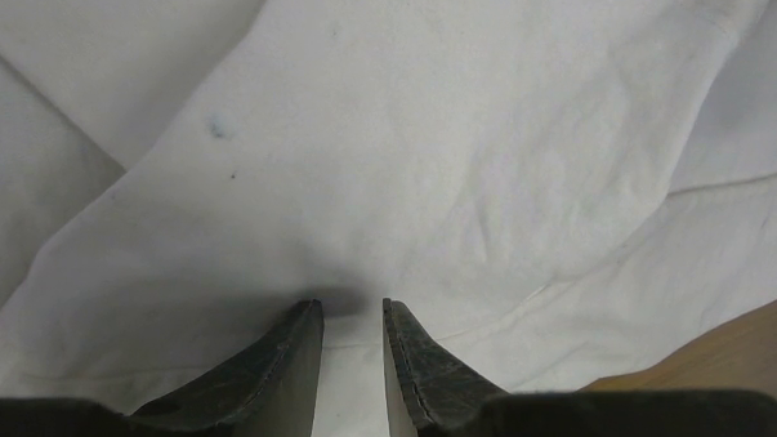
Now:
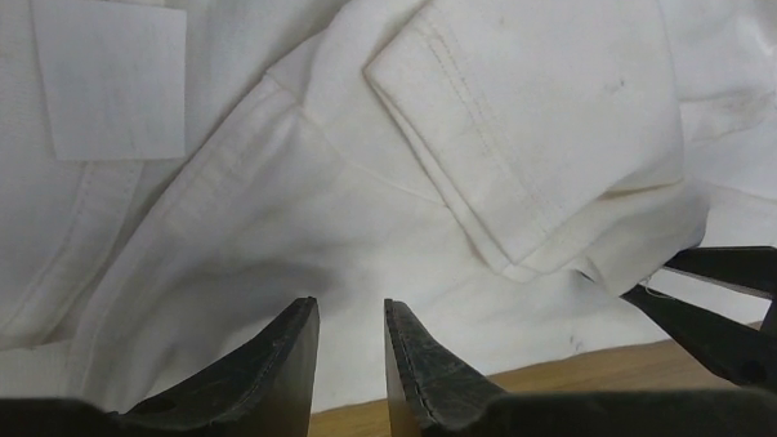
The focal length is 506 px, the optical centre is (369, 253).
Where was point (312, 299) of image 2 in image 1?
on the gripper
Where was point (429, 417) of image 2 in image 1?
on the gripper
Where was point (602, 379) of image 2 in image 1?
hidden
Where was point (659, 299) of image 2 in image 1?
moved
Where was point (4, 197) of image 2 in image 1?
out of view
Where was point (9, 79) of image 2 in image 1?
out of view
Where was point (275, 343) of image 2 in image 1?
on the gripper
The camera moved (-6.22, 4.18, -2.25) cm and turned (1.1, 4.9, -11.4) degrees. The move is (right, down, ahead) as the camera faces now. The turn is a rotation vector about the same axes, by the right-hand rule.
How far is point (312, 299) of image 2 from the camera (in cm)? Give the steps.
In image 1: it moves with the camera, so can't triangulate
Depth by eye ≈ 14.7 cm
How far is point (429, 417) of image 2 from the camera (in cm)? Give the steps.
In image 1: it moves with the camera, so can't triangulate
Depth by eye ≈ 6.5 cm
